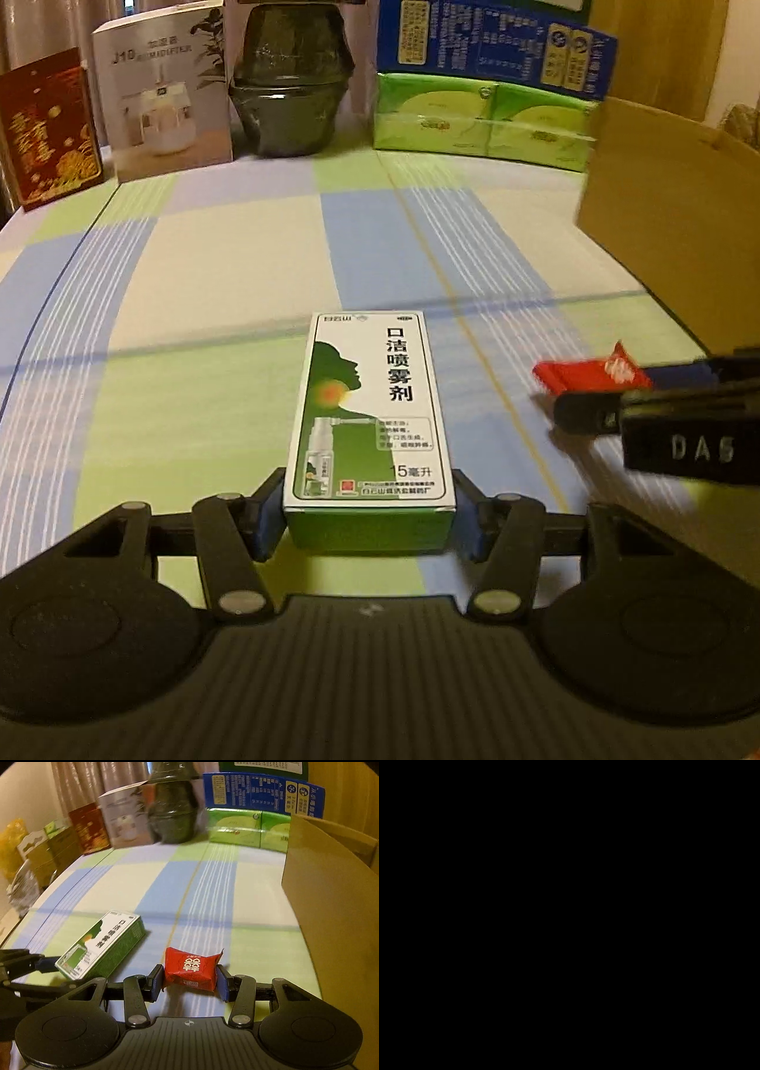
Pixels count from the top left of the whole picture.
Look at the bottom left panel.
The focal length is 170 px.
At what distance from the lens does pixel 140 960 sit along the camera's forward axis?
7.91 inches

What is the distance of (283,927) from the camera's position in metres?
0.210

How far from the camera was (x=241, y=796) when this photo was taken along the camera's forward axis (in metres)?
0.299

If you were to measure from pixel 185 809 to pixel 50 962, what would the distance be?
1.320 feet

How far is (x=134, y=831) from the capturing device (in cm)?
42.2

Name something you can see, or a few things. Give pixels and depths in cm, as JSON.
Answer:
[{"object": "red candy packet", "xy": [192, 967], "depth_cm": 12.9}, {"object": "brown cardboard box", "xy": [331, 894], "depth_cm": 12.4}]

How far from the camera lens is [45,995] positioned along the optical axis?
0.090 metres

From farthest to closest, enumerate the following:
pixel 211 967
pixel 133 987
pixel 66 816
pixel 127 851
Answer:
1. pixel 66 816
2. pixel 127 851
3. pixel 211 967
4. pixel 133 987

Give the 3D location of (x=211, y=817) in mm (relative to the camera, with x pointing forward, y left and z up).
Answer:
(360, -55, 256)

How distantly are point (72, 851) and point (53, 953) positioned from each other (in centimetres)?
112.9

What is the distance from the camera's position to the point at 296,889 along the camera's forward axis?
207mm

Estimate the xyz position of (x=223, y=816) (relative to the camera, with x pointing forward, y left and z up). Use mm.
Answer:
(348, -80, 253)

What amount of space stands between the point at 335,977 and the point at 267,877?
0.220 metres

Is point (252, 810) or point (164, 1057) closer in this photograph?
point (164, 1057)

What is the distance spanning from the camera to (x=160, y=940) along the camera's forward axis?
0.219m

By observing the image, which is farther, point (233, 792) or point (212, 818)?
point (212, 818)

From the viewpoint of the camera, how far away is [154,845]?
1.452 feet

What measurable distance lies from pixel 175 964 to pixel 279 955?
126 mm
